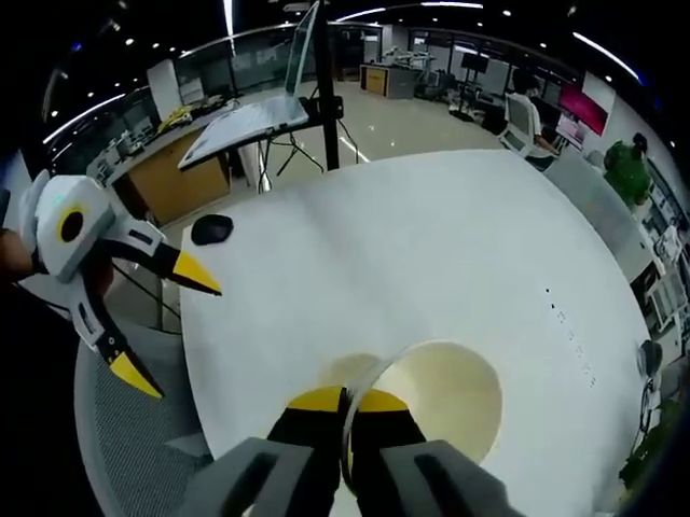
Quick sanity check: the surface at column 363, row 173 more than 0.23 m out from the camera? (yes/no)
yes
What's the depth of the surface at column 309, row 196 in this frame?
about 0.438 m
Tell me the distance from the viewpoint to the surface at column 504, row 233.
about 0.384 m
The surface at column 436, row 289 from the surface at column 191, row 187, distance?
about 1.835 m
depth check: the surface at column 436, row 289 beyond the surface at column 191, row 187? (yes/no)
no
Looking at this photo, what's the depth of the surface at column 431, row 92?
about 3.164 m
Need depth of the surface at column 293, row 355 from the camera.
about 0.268 m
